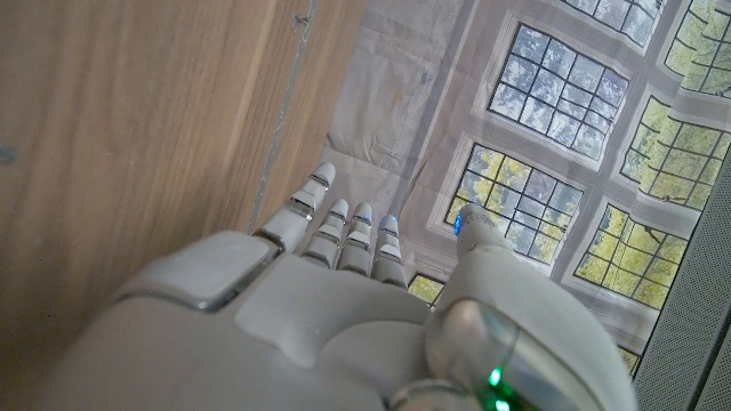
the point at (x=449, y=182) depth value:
53 cm
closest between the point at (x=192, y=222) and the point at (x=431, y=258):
the point at (x=192, y=222)
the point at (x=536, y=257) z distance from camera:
57 cm
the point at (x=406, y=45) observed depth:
51 cm
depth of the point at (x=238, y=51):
17 cm
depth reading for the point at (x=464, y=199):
54 cm
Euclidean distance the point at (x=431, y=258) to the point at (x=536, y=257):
24 cm
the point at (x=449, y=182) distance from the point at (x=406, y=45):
27 cm
